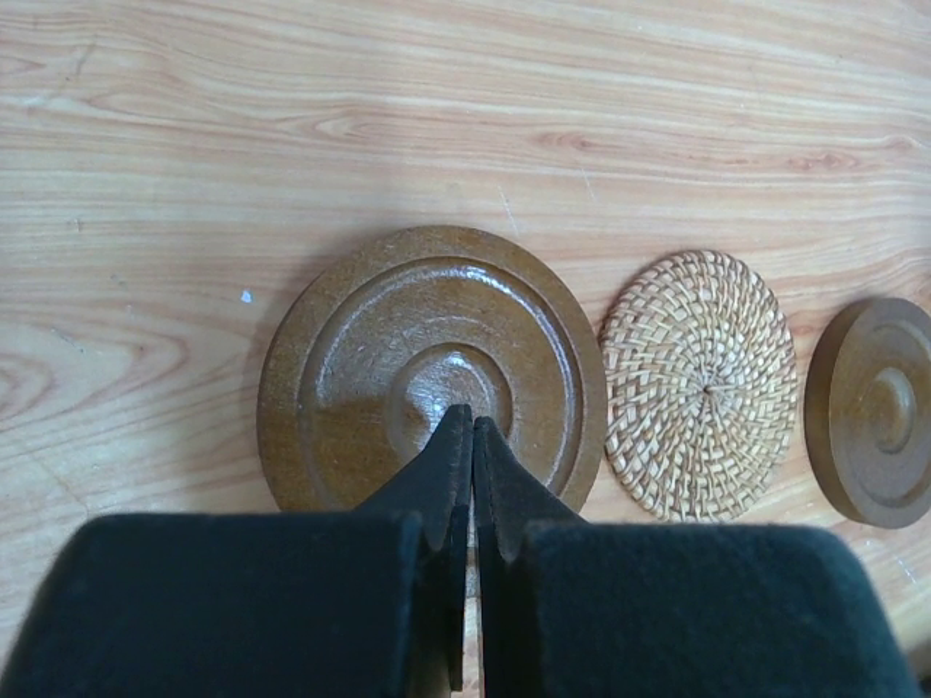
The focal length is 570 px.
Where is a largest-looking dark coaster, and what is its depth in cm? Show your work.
Position in the image: (441, 316)
Edge pixels: (264, 368), (602, 368)
Apparent size = 602 - 264 = 338 px
Physical size ≈ 10.2 cm
Distance = focal length * physical size / apparent size = 570 * 10.2 / 338 = 17.2 cm
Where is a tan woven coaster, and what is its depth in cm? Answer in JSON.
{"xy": [696, 341], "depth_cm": 21.7}
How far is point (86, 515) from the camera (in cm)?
13.4
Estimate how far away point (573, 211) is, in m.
0.199
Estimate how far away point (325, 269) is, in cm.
16.0
